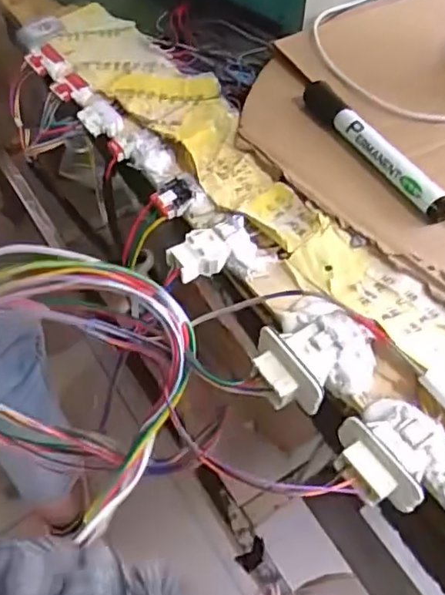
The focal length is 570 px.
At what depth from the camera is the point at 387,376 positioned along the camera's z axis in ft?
1.016

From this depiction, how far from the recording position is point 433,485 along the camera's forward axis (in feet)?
0.924

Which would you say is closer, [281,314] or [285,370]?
[285,370]

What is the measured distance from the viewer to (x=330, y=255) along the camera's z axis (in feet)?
1.130

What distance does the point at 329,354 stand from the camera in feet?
0.968

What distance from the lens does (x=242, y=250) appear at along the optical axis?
0.336 metres

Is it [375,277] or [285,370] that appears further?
[375,277]

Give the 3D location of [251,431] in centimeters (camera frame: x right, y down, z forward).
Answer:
(5.1, 24.9, 115.0)

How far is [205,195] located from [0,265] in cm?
13.7

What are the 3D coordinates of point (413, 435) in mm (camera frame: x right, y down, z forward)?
(84, 60, 278)

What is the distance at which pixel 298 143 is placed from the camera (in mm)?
395

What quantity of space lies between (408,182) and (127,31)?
26.4 cm

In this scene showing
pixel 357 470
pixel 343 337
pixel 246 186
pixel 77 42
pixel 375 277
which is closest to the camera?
pixel 357 470

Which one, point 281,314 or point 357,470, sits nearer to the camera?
point 357,470

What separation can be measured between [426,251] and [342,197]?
5.9cm

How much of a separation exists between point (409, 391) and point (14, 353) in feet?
1.693

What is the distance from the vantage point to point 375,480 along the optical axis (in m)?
0.268

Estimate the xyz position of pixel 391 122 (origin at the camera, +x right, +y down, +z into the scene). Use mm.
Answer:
(115, -121, 396)

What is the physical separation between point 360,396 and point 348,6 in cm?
35.6

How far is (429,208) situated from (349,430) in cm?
15.1

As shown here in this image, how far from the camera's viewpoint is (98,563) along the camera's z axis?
9.70 inches

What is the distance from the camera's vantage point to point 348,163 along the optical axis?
382 mm

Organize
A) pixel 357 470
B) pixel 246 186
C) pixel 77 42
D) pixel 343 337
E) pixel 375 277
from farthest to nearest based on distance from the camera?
pixel 77 42 → pixel 246 186 → pixel 375 277 → pixel 343 337 → pixel 357 470
